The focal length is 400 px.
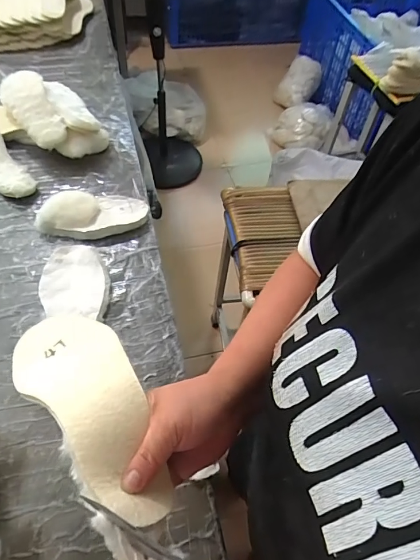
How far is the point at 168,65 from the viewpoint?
2416 millimetres

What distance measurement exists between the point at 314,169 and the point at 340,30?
2.736ft

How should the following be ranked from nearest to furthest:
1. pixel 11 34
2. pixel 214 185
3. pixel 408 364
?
pixel 408 364, pixel 11 34, pixel 214 185

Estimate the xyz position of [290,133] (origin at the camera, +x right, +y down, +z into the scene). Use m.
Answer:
(0.423, -0.769, 2.125)

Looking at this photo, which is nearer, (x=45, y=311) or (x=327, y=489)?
(x=327, y=489)

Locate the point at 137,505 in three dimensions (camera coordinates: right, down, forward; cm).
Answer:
(-5.1, 15.7, 28.3)

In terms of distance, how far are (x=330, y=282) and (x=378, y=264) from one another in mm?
49

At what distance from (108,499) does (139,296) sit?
1.285ft

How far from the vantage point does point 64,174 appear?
805mm

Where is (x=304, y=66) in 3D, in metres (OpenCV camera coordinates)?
(0.535, -1.205, 2.283)

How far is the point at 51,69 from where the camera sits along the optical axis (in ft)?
3.375

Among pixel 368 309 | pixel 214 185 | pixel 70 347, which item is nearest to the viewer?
pixel 368 309

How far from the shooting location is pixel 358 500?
22.1 cm

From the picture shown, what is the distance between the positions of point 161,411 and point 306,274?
0.633 ft

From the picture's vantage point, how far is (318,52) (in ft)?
7.948

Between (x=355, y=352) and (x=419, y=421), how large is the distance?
54 millimetres

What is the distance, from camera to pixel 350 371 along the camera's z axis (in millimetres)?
244

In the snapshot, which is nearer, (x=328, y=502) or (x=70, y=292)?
(x=328, y=502)

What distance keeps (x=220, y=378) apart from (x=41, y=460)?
0.302m

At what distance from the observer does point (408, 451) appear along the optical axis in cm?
20.8

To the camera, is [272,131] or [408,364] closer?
[408,364]

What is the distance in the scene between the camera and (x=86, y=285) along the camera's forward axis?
0.636 meters

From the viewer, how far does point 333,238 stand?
1.119 ft
